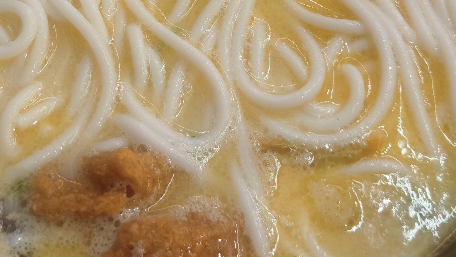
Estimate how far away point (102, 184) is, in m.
0.217
